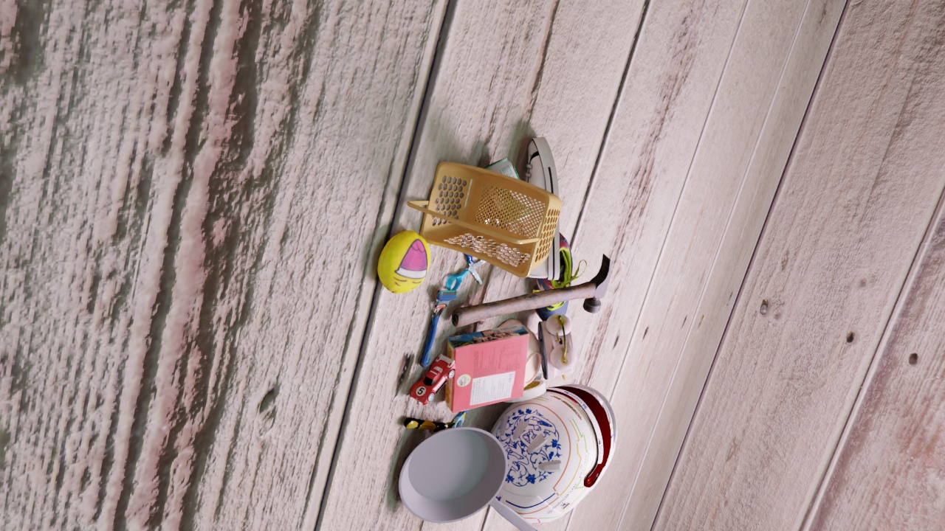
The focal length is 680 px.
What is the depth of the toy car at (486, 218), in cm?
111.6
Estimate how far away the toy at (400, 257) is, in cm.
96.8
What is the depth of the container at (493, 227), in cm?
96.5
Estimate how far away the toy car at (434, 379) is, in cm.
113.7
